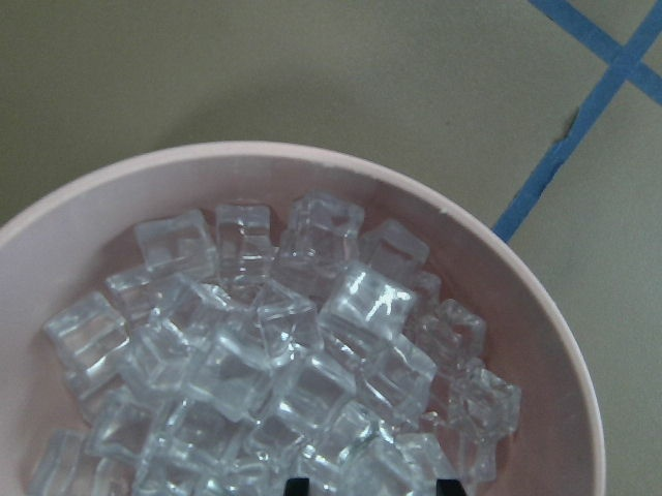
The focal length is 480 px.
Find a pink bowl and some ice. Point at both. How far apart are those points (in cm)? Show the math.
Pink bowl: pixel (69, 240), depth: about 14.5 cm
Ice: pixel (176, 243), depth: about 17.3 cm
Difference in the image plane: about 2.3 cm
Depth difference = 17.3 - 14.5 = 2.8 cm
Distance = sqrt(difference in the image plane^2 + depth difference^2) = sqrt(2.3^2 + 2.8^2) = 3.6 cm
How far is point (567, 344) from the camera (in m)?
0.13
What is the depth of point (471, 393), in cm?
17.5
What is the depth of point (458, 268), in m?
0.16
